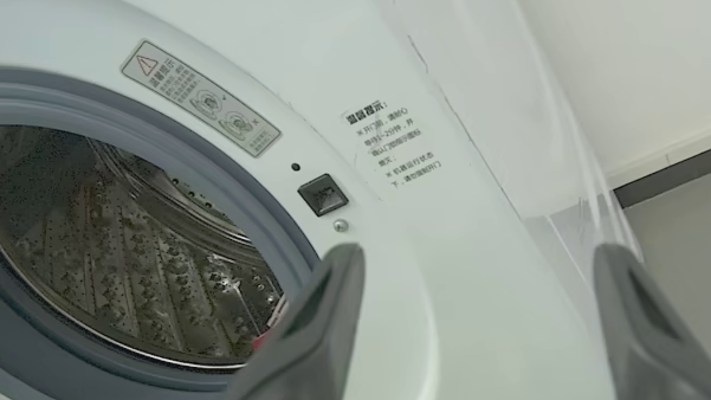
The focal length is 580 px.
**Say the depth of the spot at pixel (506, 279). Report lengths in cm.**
33.3 cm

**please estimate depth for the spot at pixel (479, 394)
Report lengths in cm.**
39.2 cm

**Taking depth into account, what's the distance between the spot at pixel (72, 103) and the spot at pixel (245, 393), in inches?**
12.5 in

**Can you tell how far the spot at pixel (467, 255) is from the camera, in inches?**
13.0 in

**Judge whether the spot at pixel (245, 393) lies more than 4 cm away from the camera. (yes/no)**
yes

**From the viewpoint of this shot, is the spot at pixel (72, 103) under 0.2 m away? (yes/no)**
no

